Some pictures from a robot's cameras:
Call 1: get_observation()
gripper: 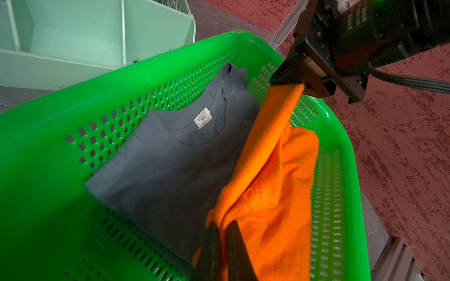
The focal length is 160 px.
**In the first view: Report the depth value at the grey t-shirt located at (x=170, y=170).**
176mm

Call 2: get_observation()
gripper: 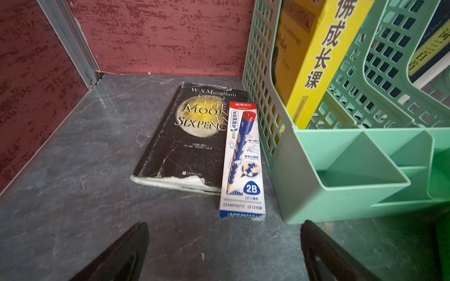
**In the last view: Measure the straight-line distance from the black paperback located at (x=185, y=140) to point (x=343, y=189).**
196mm

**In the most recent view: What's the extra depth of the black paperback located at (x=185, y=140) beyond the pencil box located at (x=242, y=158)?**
39mm

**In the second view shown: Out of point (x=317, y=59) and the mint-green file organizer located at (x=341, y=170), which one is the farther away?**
The mint-green file organizer located at (x=341, y=170)

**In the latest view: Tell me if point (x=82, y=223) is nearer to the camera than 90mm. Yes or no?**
No

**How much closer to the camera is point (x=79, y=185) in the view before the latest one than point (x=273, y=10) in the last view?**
105mm

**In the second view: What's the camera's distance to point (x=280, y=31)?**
210mm

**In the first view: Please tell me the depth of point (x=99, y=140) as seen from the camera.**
114mm

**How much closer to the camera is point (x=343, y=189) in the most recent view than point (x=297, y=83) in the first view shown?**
62mm

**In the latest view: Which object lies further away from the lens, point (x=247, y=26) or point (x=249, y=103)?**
Point (x=247, y=26)

